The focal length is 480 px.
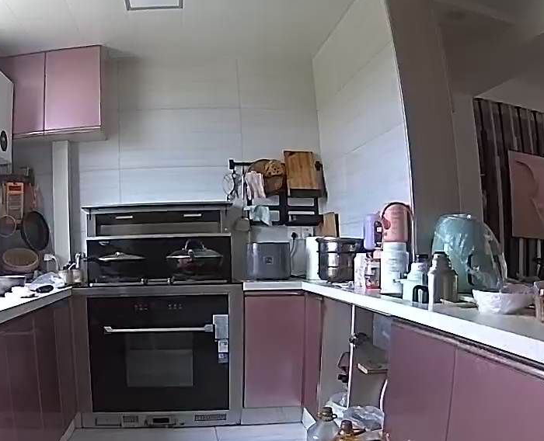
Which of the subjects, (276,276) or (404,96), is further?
(276,276)

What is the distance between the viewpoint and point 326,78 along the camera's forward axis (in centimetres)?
303.6

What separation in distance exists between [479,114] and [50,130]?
3164mm

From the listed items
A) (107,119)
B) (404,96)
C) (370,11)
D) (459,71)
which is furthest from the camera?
(459,71)

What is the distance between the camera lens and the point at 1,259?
253.3 centimetres

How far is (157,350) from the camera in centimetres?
240.0

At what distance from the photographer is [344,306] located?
6.657 feet

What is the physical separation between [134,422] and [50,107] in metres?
1.939

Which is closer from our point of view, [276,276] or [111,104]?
[276,276]

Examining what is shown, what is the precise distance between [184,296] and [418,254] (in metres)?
1.208

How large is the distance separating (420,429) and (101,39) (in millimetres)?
2650

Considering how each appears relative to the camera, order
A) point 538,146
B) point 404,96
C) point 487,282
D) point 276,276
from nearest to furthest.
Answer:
point 487,282 → point 404,96 → point 276,276 → point 538,146

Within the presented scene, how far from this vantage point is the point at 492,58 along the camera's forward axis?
123.03 inches

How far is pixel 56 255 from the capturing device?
9.091 feet

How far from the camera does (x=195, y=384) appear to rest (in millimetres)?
2436

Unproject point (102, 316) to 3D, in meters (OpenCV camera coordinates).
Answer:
(-0.878, 0.491, 2.341)

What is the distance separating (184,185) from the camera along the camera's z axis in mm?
3041

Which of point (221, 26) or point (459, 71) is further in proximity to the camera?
point (459, 71)

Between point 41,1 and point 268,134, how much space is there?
65.46 inches

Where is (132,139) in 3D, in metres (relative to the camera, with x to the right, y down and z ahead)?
(-0.878, -0.545, 3.000)

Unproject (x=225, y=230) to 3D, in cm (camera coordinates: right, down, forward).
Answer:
(-28.4, 6.5, 294.7)

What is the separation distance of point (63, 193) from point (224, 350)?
4.642 feet

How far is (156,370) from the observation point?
2.397 meters
